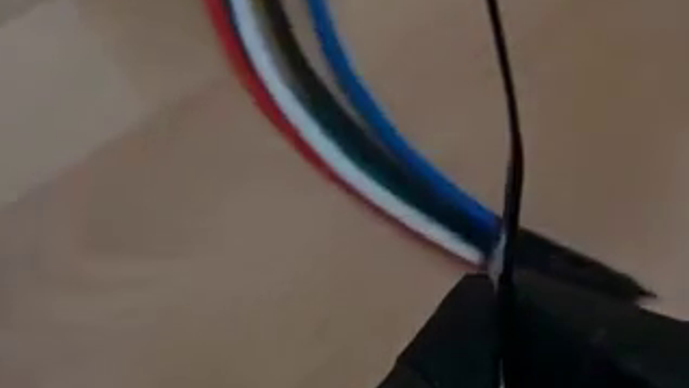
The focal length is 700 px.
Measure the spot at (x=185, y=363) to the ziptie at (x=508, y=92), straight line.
about 110 mm

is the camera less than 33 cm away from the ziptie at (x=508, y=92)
yes

